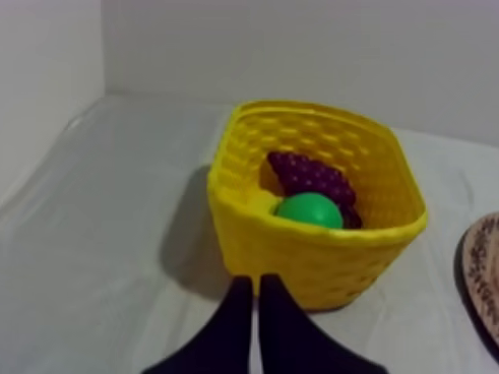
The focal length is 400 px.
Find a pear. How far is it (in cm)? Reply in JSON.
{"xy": [309, 210], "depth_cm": 37.9}
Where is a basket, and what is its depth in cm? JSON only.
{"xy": [312, 259], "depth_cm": 29.5}
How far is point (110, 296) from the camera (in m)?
0.350
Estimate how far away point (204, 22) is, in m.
0.617
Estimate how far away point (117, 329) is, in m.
0.320
